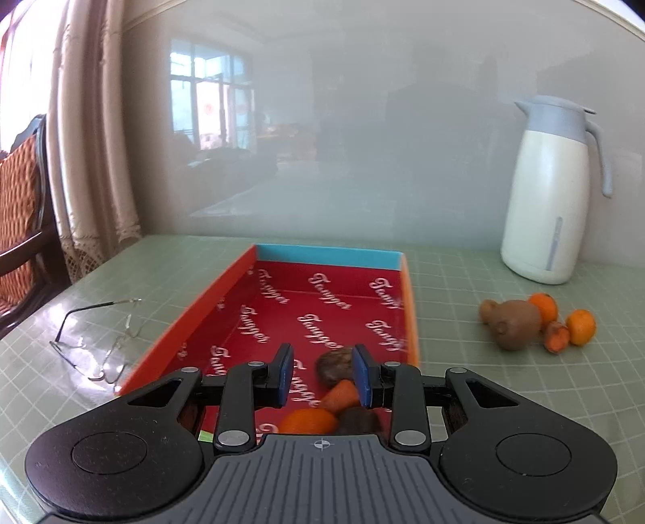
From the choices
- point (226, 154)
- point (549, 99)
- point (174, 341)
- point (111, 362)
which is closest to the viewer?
point (174, 341)

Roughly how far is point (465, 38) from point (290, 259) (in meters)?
0.460

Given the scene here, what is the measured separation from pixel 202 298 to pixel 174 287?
164 mm

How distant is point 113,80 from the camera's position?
0.418 m

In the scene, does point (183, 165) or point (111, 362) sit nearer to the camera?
point (111, 362)

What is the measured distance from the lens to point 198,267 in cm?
42.7

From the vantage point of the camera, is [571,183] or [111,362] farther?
[571,183]

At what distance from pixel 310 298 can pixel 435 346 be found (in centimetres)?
14.7

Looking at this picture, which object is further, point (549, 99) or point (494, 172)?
point (494, 172)

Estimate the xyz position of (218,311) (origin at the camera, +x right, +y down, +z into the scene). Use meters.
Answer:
(-0.095, 0.030, 0.267)

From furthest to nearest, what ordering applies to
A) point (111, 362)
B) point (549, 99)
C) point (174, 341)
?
point (549, 99) > point (111, 362) > point (174, 341)

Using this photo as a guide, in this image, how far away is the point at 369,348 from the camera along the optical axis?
0.870ft

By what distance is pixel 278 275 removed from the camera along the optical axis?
35.2cm

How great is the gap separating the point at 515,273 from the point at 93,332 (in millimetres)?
574

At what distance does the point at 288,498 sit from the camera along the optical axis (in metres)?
0.043

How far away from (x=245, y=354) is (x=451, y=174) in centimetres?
41.8

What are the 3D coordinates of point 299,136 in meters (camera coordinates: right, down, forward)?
(-0.038, -0.248, 0.482)

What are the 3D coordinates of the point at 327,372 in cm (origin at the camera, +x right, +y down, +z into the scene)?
(0.4, 6.8, 21.3)

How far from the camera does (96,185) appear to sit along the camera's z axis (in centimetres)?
51.2

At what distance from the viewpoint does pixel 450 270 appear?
1.311 ft

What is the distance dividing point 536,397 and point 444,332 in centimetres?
11.8

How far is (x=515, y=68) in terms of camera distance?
0.330 metres

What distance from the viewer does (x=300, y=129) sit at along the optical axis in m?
0.476
